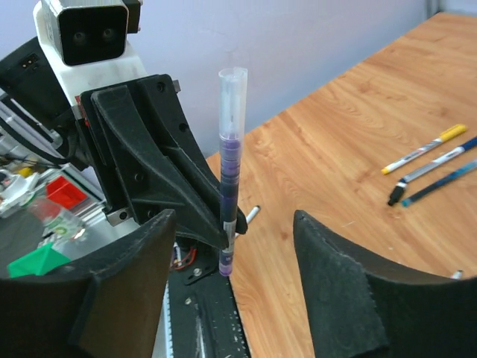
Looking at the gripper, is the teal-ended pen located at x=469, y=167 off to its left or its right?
right
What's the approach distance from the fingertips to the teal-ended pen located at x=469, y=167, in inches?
7.6 inches
